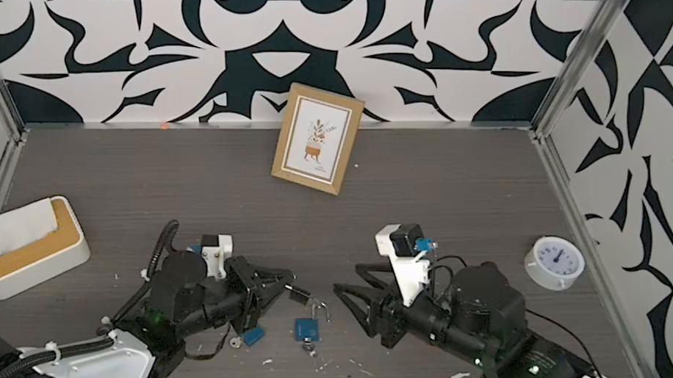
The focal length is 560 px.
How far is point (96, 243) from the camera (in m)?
1.053
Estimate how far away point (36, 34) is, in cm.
109.8
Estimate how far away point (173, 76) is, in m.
1.187
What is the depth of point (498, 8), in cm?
106.8
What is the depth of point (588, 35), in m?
1.091
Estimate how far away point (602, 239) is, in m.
1.107
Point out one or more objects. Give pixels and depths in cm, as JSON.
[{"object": "small blue padlock", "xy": [306, 329], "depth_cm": 92.9}, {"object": "white alarm clock", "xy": [553, 261], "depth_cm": 100.0}, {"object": "wooden picture frame", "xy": [318, 132], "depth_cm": 109.0}, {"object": "white tissue box", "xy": [23, 249], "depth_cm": 97.1}]
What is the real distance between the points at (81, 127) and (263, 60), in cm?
45.3
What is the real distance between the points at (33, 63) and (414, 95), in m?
0.816
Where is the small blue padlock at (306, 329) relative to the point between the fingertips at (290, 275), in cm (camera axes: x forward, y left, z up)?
10.1, -3.2, -10.6
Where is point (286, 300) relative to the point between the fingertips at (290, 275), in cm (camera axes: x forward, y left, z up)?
13.7, -0.1, -6.5
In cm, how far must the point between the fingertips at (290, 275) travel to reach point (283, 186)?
33.1
